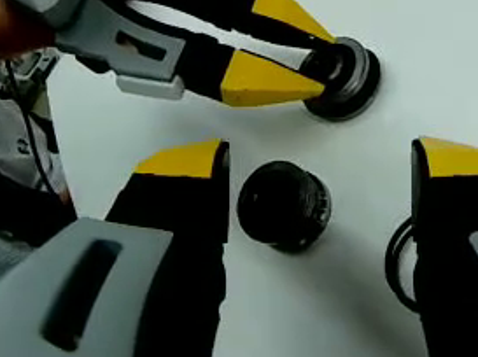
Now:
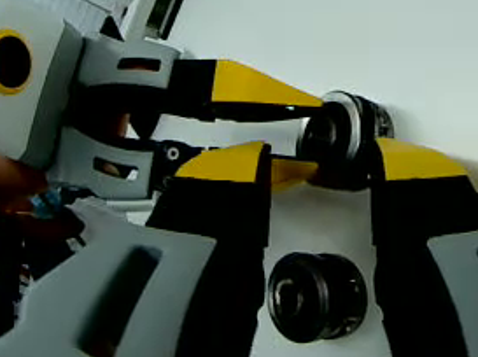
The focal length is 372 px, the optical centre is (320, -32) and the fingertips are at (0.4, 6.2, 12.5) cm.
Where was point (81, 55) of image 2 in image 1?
out of view
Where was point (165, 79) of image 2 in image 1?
out of view
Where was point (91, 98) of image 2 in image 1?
out of view
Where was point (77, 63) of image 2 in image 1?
out of view
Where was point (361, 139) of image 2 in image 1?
[362, 82]
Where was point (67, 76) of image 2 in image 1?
out of view
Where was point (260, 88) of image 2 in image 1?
[291, 13]
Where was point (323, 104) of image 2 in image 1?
[336, 43]
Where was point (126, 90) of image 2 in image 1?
out of view
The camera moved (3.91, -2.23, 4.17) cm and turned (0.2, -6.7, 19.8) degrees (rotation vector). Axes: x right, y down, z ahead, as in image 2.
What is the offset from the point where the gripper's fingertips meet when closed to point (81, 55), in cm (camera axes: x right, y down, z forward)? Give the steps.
Match in image 1: out of view, so can't triangulate
Depth ≈ 14.9 cm
Right of the camera ≈ -11.5 cm
Down from the camera ≈ 4.2 cm
From the fingertips = (right, down, depth) - fingertips = (-11.5, 4.2, 14.9) - (0.4, 6.2, 12.5) = (-11.9, -2.0, 2.4) cm
Between the fingers? no
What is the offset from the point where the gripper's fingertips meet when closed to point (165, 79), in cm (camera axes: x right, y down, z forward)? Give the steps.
Match in image 1: out of view, so can't triangulate
Depth ≈ 14.7 cm
Right of the camera ≈ -6.8 cm
Down from the camera ≈ 4.8 cm
From the fingertips = (right, down, depth) - fingertips = (-6.8, 4.8, 14.7) - (0.4, 6.2, 12.5) = (-7.2, -1.4, 2.2) cm
Between the fingers? no
